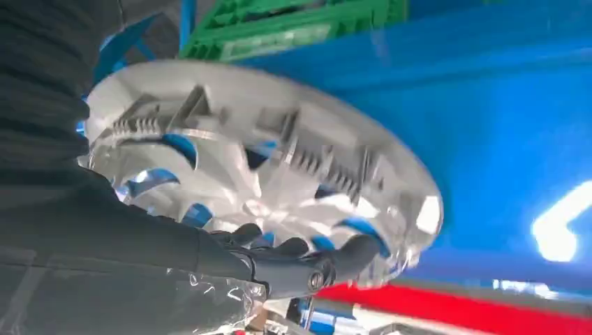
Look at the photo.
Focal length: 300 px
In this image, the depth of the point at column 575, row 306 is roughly 32 centimeters.
